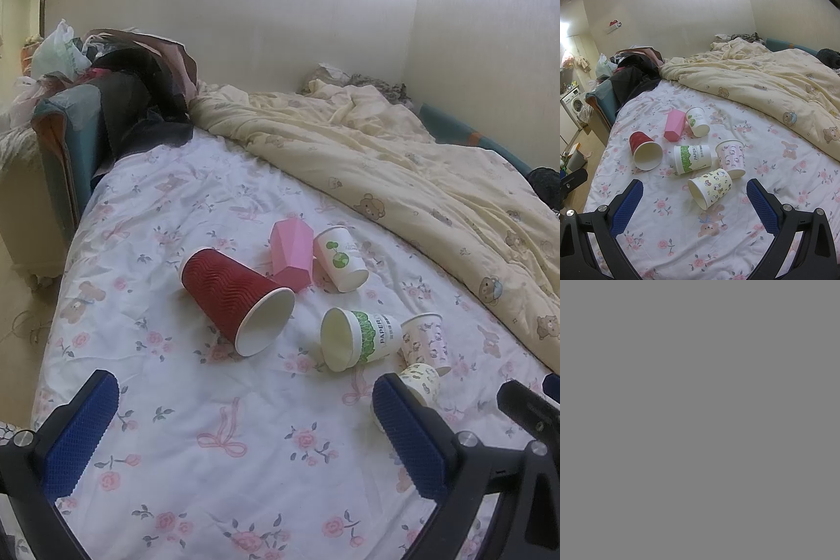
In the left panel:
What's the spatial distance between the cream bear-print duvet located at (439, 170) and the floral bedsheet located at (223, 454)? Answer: I get 92.8 cm.
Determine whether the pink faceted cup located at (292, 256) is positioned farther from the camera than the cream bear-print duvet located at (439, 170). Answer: no
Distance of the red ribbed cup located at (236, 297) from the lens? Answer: The red ribbed cup located at (236, 297) sits about 29.7 cm away.
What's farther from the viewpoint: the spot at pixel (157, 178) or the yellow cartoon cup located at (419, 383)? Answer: I think the spot at pixel (157, 178).
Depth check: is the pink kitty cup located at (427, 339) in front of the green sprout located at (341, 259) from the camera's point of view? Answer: yes
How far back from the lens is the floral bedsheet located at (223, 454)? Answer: 24.1 cm from the camera.
